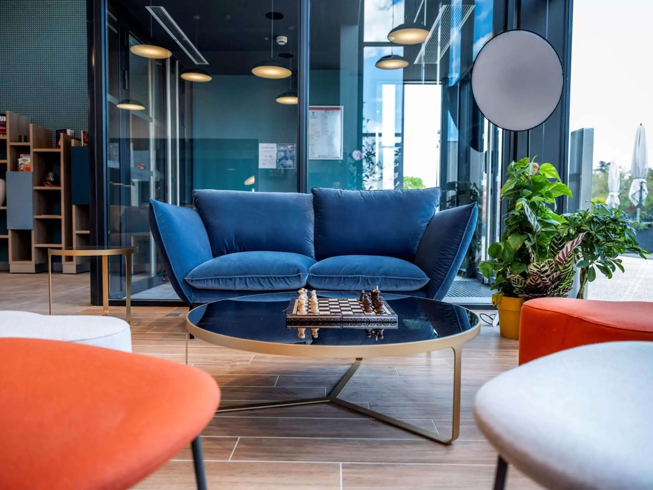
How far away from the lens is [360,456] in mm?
1239

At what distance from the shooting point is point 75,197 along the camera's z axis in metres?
5.59

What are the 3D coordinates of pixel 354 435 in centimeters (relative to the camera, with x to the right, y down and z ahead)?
(9, 59, 137)

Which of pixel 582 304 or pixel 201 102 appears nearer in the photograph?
pixel 582 304

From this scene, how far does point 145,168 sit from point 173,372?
10.4ft

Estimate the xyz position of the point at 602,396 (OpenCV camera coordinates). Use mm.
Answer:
(403, 222, 649)

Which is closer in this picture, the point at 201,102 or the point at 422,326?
the point at 422,326

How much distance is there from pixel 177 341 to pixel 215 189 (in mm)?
1440

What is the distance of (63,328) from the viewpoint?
3.71 ft

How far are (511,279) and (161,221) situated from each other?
1.99m

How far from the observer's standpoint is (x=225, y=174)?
350 cm

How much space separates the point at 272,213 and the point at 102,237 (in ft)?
4.82

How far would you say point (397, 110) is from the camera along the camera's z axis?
3.46 metres

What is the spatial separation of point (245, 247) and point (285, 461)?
182 centimetres

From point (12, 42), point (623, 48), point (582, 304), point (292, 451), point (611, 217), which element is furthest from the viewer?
point (12, 42)

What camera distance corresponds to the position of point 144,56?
3.53 m

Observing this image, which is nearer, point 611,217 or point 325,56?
point 611,217

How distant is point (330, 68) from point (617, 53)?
1936mm

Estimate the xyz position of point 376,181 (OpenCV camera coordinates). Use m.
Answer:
(0.39, -0.50, 3.49)

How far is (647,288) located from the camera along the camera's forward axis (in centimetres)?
274

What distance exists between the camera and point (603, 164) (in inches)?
115

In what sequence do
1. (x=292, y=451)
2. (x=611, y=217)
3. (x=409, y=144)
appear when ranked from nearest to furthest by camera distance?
(x=292, y=451) → (x=611, y=217) → (x=409, y=144)

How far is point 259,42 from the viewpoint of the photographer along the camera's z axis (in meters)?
3.48
